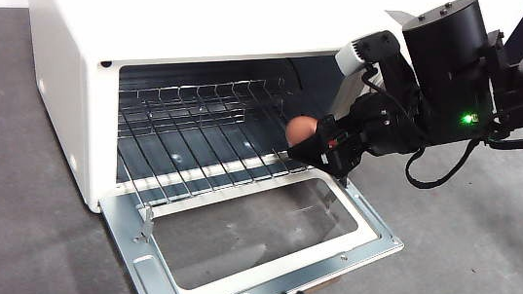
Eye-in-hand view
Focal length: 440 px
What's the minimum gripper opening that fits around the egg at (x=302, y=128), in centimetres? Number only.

4.2

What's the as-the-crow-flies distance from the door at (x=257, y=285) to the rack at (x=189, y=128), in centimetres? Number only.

24.6

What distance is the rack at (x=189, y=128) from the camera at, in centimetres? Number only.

56.7

